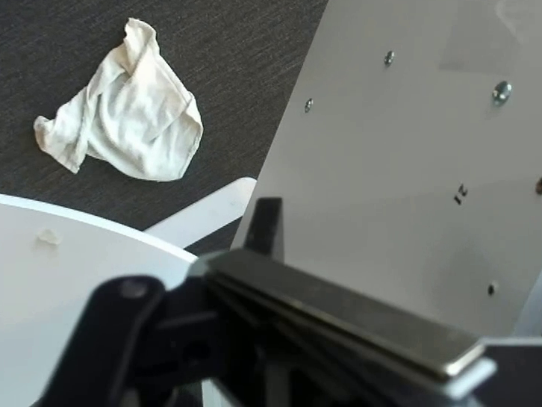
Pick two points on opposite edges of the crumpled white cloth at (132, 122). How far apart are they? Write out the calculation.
Actual size ~ 27.2 cm
Opposite edges: (89, 81), (184, 171)
Size in the image = sqrt((184 - 89)**2 + (171 - 81)**2) = 131 px
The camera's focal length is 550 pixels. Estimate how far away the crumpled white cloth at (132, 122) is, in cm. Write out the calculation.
Distance from the camera = focal length * actual size / size in the image = 550 * 27.2 / 131 = 114.2 cm
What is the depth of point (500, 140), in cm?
20.5
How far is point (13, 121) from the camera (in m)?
1.126
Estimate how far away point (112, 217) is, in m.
1.236
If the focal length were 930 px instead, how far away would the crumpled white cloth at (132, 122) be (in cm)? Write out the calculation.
Distance from the camera = focal length * actual size / size in the image = 930 * 27.2 / 131 = 193.1 cm
